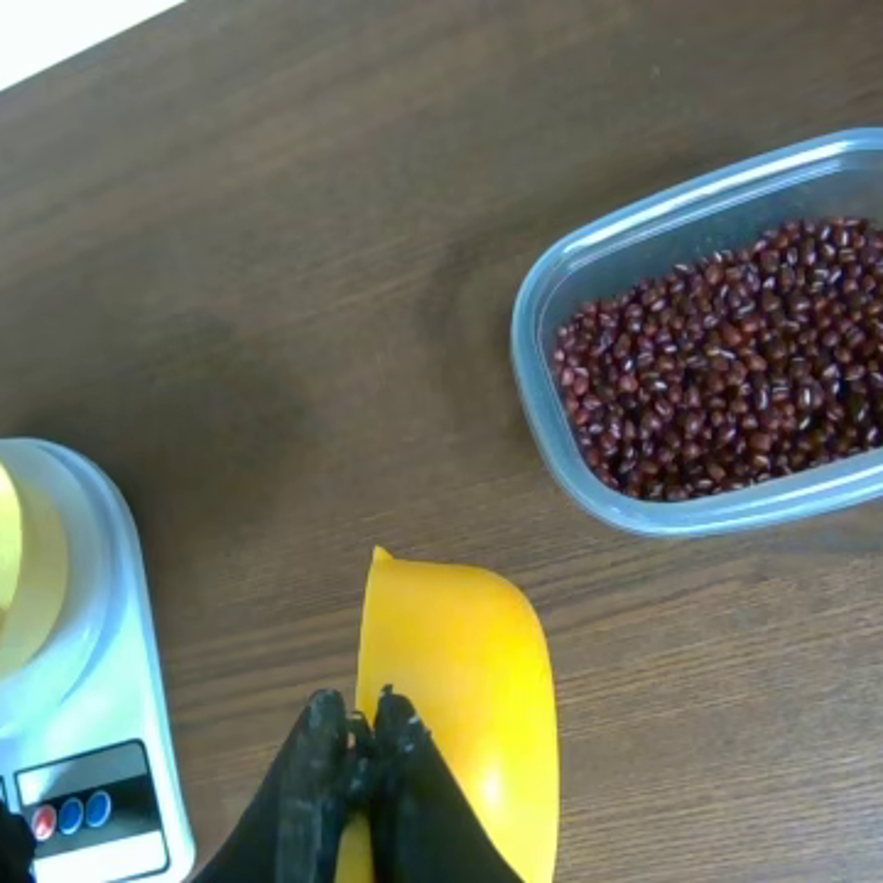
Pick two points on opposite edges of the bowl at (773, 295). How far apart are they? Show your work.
True span ~ 12.3 cm
Endpoints: (729, 167), (847, 505)
Span in pixels = sqrt((847 - 729)**2 + (505 - 167)**2) = 358 px
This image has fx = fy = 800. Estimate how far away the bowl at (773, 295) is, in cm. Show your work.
Depth = focal length * true span / span in pixels = 800 * 12.3 / 358 = 27.5 cm
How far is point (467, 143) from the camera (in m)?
0.403
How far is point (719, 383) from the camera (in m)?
0.285
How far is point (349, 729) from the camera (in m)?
0.085
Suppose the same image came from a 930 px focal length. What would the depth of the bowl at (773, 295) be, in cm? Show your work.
Depth = focal length * true span / span in pixels = 930 * 12.3 / 358 = 32.0 cm
